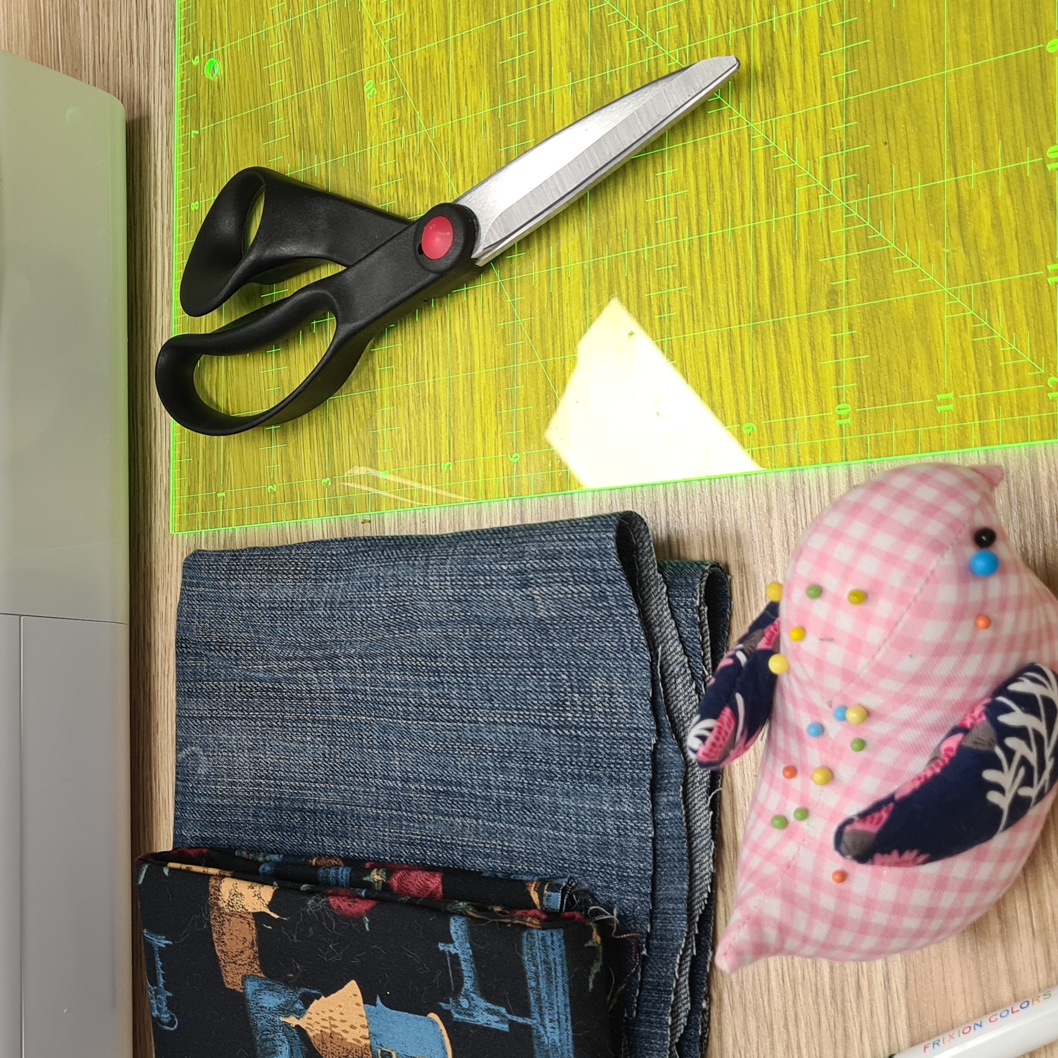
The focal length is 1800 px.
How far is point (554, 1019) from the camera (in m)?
0.40
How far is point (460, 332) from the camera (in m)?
0.45
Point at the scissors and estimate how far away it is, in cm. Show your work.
Location: (383, 249)
Opposite edges: (156, 369), (735, 71)
Size in pixels = sqrt((735 - 156)^2 + (369 - 71)^2) = 651 px
Real size: about 16.2 cm
Distance from the camera = focal length * real size / size in pixels = 1800 * 16.2 / 651 = 44.8 cm
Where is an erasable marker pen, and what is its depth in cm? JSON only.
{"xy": [977, 1045], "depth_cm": 35.6}
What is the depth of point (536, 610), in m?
0.41
